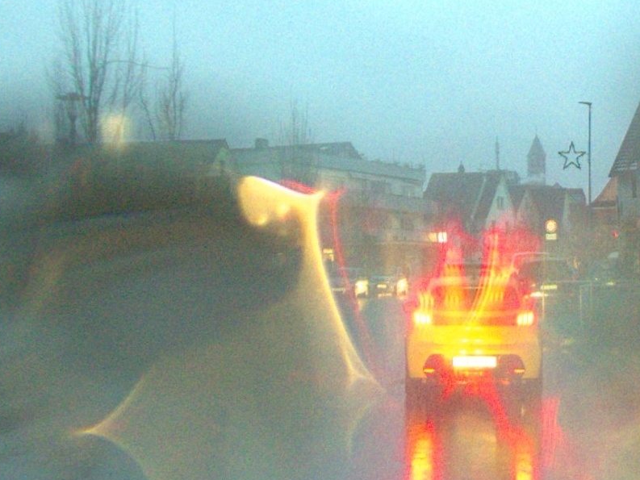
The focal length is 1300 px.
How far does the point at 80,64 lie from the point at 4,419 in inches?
389

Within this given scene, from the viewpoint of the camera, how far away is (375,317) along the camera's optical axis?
50.3 ft

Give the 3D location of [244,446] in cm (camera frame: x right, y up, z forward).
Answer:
(-65, -171, 1148)

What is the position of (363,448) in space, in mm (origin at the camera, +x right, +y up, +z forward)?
(377, -1717, 11288)

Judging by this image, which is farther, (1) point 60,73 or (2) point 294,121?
(2) point 294,121

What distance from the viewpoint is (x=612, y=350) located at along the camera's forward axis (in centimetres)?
2362

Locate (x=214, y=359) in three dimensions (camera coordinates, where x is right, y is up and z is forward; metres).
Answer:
(-1.81, -1.97, 22.94)

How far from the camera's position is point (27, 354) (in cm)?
1555

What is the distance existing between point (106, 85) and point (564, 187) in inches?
1903

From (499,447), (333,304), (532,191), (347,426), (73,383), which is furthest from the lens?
(532,191)

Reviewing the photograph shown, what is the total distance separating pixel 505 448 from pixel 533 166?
53660mm

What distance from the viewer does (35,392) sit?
1550cm

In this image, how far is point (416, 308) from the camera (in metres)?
17.8

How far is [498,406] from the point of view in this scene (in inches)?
597

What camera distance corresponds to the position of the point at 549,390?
49.9 ft

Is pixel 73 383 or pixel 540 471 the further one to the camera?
pixel 73 383

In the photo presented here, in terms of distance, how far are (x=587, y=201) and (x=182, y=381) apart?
51607mm

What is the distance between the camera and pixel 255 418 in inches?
537

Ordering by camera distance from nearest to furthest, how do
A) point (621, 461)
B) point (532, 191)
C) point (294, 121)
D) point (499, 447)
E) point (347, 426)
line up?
point (621, 461) → point (347, 426) → point (499, 447) → point (294, 121) → point (532, 191)

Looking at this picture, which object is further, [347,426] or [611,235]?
[611,235]

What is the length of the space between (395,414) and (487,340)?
54.4 inches

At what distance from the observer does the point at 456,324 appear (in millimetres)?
15328

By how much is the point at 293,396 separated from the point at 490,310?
9.00ft
